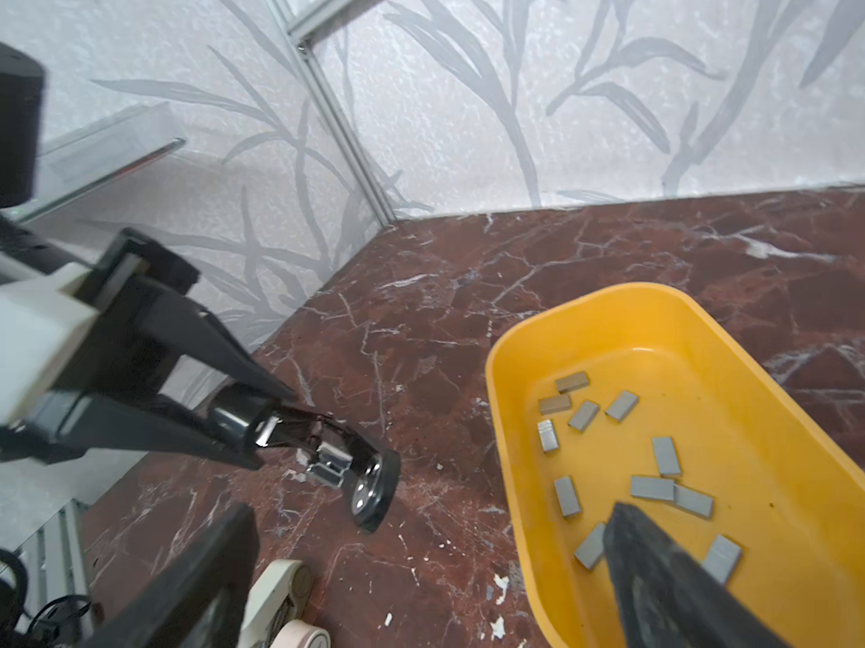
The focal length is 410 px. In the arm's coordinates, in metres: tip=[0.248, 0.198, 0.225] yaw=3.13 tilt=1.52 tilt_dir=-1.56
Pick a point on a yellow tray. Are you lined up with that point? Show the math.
Yellow tray: pixel (830, 576)
Going straight down, the gripper lands: below the image
Gap right in the image ≈ 0.134 m
Gap up in the image ≈ 0.055 m
Image right, in the arm's axes = (cos(yaw), sin(yaw)) = (cos(3.13), sin(3.13)) = (-1.000, 0.012)
Image up, in the arm's axes = (-sin(yaw), cos(yaw)) = (-0.012, -1.000)
Move = gap right × image right + gap up × image up = 0.134 × (-1.000, 0.012) + 0.055 × (-0.012, -1.000) = (-0.135, -0.053) m
Goal = tip + move = (0.248, 0.198) + (-0.135, -0.053) = (0.113, 0.145) m
Length of the move = √((-0.135)² + (-0.053)²) = 0.145 m
Lined up (within 0.02 m)? 0.145 ≥ 0.02, so no
